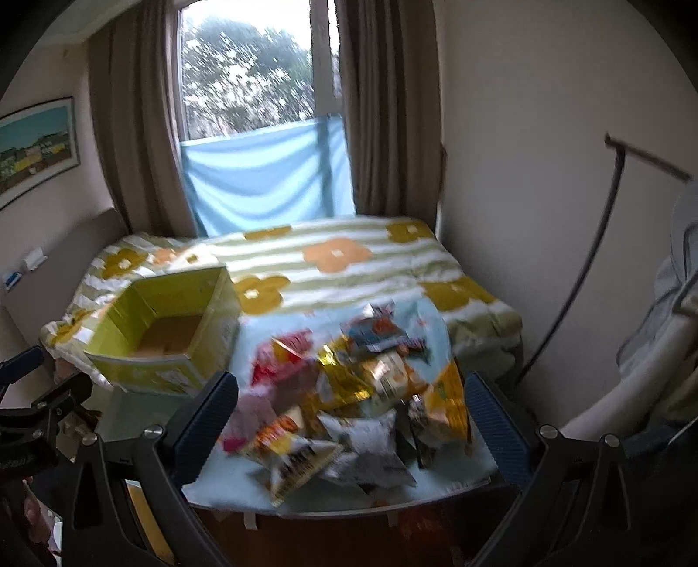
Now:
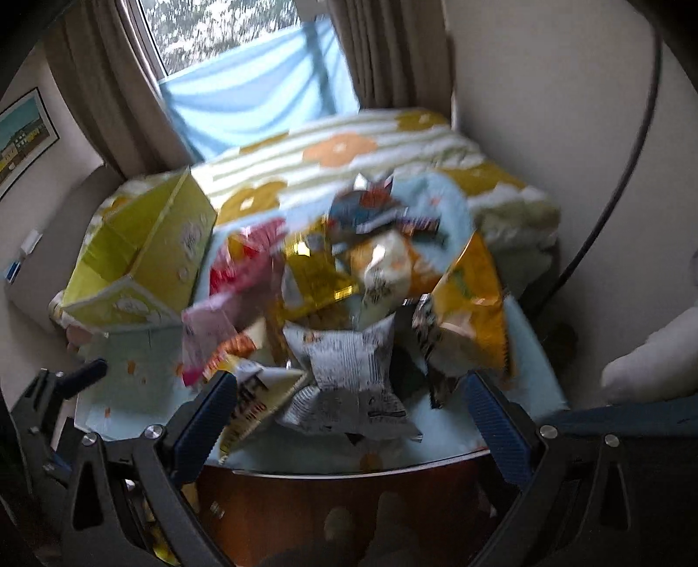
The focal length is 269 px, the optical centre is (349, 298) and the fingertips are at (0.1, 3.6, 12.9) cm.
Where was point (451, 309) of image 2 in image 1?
[434, 406]
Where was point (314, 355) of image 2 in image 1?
[352, 434]
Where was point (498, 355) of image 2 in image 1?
[463, 433]
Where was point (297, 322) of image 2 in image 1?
[327, 411]
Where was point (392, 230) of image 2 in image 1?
[393, 351]
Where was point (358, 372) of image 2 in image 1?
[380, 444]
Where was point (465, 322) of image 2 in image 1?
[443, 414]
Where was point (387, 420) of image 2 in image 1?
[395, 473]
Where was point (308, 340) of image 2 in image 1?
[344, 424]
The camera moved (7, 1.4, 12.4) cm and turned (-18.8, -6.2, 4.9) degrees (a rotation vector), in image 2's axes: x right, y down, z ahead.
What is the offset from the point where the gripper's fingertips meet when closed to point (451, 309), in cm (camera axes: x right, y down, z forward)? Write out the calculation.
In image 1: (434, 406)
Lens distortion: too large to triangulate
Depth by eye ≈ 18.9 cm
Right of the camera ≈ 7.5 cm
Down from the camera ≈ 0.8 cm
Offset = (right, down, depth) − fingertips = (7.5, 0.8, 18.9) − (0.1, 3.6, 12.9) = (7.4, -2.8, 6.0) cm
Is that point where the fingertips would close? no
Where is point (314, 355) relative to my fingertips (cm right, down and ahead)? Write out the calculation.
In image 1: (352, 434)
Lens distortion: small
With the camera's turn undone = (352, 434) rotated by (18.8, 6.2, -4.9) degrees = (387, 335)
Shift in x = 387 − 314 = 73 px
Pixels from centre = 387 − 349 = 38 px
Depth = (focal length × move right − pixels from centre × move ahead) ÷ shift = (269 × 7 − 38 × 12.4) ÷ 73 = (1883 − 471.2) ÷ 73 = 1411.8 ÷ 73 = 19.3 cm
Right of the camera = (x − centre x) × depth ÷ focal length = (314 − 349) × 19.3 ÷ 269 = -2.5 cm
Down from the camera = (y − centre y) × depth ÷ focal length = (355 − 298) × 19.3 ÷ 269 = 4.1 cm
Offset = (right, down, depth) − fingertips = (-2.5, 4.1, 19.3) − (0.1, 3.6, 12.9) = (-2.6, 0.5, 6.4) cm
Is that point where the fingertips would close? no
